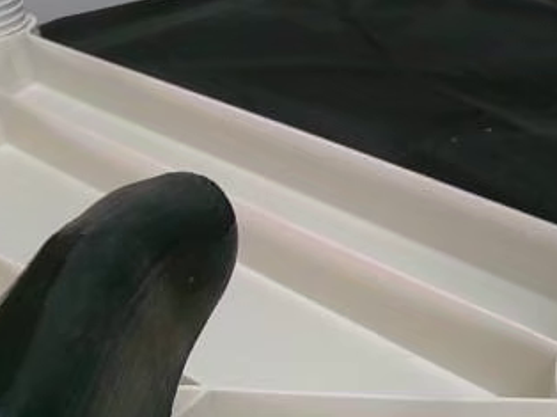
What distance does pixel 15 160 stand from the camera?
347mm

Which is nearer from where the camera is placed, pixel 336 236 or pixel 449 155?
pixel 336 236

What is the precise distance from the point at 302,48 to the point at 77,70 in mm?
152

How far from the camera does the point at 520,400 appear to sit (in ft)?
0.597

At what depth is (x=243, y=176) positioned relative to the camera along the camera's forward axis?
0.303 metres

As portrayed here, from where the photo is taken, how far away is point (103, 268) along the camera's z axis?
0.241 ft

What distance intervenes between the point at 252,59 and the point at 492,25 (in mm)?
173

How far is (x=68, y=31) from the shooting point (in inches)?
20.68

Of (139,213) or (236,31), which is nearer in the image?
(139,213)

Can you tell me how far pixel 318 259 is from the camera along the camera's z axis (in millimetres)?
248

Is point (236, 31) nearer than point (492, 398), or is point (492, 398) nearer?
point (492, 398)

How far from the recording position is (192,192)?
0.094 meters

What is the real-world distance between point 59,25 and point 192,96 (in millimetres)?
260

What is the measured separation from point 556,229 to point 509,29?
29.0 centimetres

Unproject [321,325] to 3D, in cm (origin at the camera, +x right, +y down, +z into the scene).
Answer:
(1.5, 3.9, 24.0)

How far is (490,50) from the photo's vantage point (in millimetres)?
448

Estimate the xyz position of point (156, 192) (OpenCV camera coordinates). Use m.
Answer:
(-0.014, -0.002, 0.091)

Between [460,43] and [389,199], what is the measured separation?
0.237m

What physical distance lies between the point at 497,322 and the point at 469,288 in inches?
1.53

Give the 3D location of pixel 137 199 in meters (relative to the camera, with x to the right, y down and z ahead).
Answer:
(-0.016, -0.001, 0.087)

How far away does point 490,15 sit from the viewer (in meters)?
0.499

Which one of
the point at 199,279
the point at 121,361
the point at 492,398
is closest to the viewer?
the point at 121,361

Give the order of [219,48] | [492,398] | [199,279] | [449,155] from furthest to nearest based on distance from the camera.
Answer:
[219,48]
[449,155]
[492,398]
[199,279]
